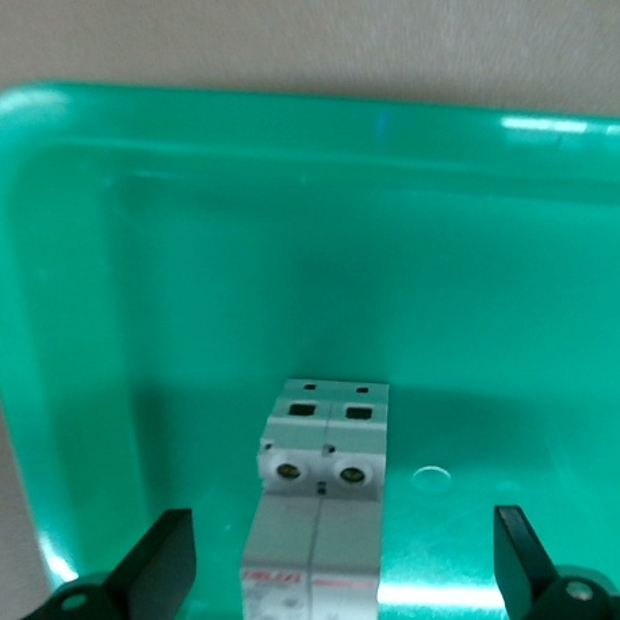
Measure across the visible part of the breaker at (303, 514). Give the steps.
Physical size ≈ 3.4 cm
Edges: (256, 512), (380, 519)
Size in pixels = √((380 - 256)² + (519 - 512)²) = 124 px
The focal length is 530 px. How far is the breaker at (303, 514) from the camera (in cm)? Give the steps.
Depth = focal length · physical size / size in pixels = 530 · 3.4 / 124 = 14.5 cm
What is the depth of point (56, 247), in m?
0.150
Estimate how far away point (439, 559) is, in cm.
21.2
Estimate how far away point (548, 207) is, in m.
0.153
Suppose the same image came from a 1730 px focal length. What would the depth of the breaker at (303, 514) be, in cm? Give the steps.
Depth = focal length · physical size / size in pixels = 1730 · 3.4 / 124 = 47.4 cm
